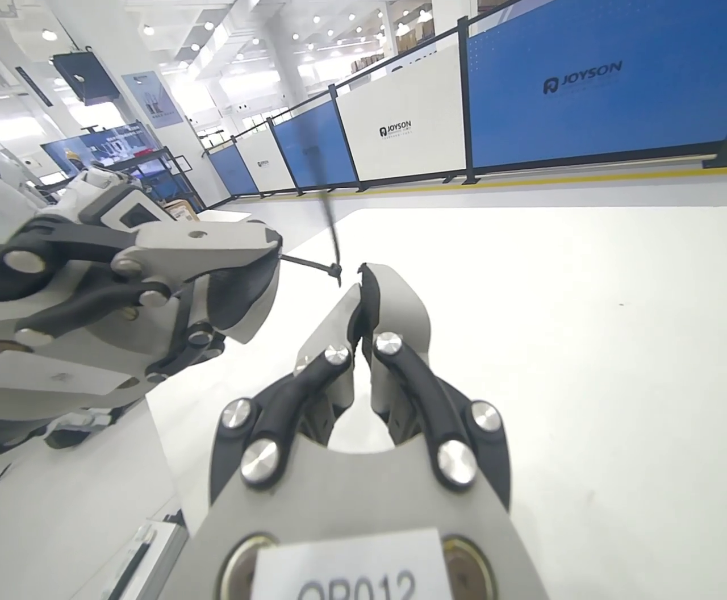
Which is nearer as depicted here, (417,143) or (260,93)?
(417,143)

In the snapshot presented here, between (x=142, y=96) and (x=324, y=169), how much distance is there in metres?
3.29

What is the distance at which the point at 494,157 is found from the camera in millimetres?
2128

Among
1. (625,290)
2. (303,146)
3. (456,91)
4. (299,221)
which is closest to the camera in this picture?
(625,290)

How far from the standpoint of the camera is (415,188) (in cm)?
253.9

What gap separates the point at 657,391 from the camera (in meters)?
0.18

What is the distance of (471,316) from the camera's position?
0.28 meters

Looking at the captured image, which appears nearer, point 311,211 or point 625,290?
point 625,290

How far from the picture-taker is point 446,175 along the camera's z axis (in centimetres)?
244.0

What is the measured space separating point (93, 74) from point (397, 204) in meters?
4.97

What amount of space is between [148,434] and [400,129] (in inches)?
110.66

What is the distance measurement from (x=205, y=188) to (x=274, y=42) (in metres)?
3.49

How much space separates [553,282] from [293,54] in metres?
7.16

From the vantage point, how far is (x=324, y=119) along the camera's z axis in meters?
2.77

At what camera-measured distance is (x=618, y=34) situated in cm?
141.1

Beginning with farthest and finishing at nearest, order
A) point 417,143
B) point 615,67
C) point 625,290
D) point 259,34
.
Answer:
point 259,34
point 417,143
point 615,67
point 625,290

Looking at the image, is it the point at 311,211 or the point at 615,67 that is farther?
the point at 311,211

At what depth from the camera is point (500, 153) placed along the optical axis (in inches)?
82.16

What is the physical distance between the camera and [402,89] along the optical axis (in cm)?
217.9

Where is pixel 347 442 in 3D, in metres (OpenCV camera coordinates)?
(-0.017, 0.131, 0.212)

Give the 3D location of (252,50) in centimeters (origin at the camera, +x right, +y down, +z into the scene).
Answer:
(-232.7, -476.2, 509.9)

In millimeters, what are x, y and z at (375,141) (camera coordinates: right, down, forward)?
(89, -1482, 2601)

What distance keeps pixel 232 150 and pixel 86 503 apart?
4390 millimetres
